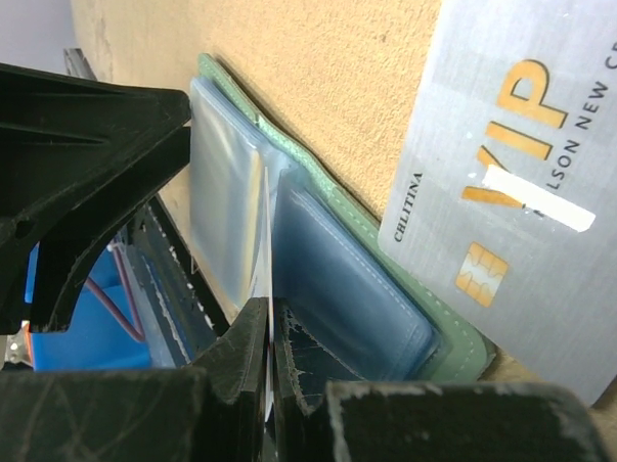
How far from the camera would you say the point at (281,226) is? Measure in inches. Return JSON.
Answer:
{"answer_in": 5.7}
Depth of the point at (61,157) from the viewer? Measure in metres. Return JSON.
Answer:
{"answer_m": 0.169}
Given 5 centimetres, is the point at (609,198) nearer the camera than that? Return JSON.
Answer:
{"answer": false}
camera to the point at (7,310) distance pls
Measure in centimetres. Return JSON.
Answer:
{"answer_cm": 17.7}
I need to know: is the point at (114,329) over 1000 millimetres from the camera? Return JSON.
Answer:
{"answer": false}
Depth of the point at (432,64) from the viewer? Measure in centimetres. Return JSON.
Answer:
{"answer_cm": 9.2}
